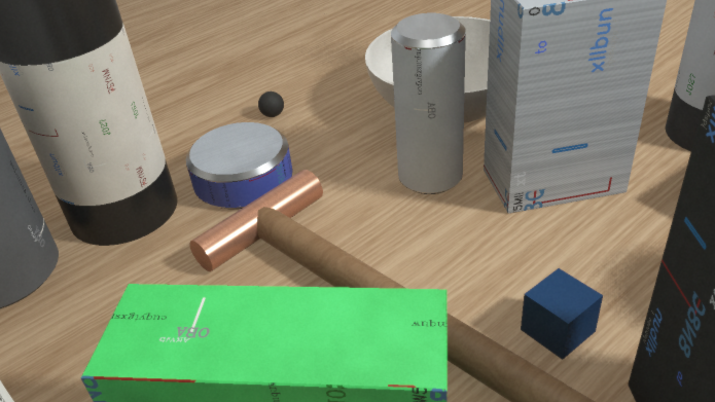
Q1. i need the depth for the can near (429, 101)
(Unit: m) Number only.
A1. 0.495

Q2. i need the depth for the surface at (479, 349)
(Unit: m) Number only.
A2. 0.394

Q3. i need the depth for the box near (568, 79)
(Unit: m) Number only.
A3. 0.461

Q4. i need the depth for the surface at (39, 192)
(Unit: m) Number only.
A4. 0.599

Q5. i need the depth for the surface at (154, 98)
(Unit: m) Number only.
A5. 0.718

